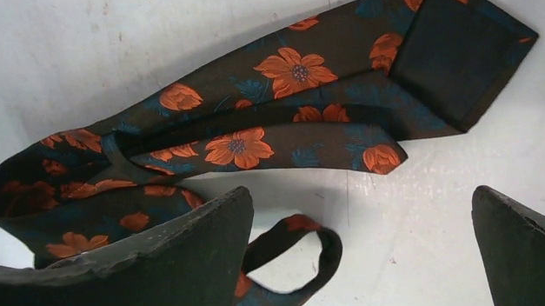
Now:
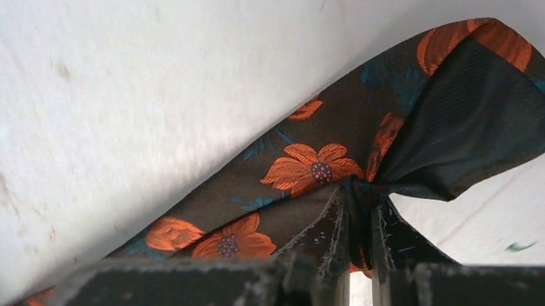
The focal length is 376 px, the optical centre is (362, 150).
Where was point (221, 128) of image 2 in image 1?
out of view
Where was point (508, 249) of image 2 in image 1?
out of view
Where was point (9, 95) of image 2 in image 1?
out of view
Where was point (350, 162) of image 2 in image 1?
moved
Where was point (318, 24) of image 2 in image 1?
out of view
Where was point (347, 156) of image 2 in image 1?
moved
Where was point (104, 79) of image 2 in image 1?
out of view
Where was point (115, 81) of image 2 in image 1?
out of view
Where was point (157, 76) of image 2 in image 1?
out of view
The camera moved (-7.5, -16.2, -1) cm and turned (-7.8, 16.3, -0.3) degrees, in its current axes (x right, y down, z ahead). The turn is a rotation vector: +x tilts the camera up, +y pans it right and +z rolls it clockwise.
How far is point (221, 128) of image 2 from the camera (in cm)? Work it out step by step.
Same point in image 1: out of view, so can't triangulate
Depth ≈ 15.0 cm
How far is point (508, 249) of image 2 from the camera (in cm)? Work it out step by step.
Same point in image 1: out of view, so can't triangulate
Depth ≈ 17.4 cm
